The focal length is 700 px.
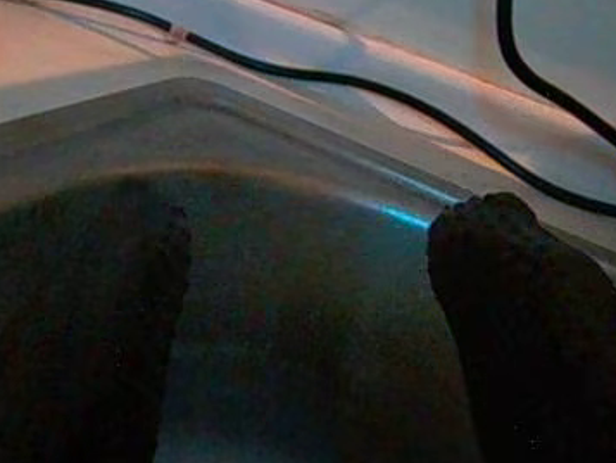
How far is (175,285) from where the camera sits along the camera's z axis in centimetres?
9.3

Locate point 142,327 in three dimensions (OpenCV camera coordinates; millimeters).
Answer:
(-18, 10, 75)

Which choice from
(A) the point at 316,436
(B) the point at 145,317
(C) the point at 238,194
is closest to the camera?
(B) the point at 145,317

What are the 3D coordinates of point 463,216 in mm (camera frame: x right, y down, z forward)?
(22, -2, 100)

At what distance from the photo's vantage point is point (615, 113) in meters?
0.34

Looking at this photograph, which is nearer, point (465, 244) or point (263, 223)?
point (465, 244)

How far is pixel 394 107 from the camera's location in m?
0.37

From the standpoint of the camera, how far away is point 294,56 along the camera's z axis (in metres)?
0.38

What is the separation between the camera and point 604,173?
13.26 inches

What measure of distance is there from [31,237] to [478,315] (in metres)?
0.17

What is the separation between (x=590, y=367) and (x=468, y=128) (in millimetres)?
293

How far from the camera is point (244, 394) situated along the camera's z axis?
0.32 metres

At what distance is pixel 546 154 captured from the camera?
345 mm

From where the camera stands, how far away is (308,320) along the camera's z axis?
0.31m

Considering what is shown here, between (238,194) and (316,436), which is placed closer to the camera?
(238,194)

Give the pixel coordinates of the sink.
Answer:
(232,329)

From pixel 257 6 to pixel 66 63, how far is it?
119mm
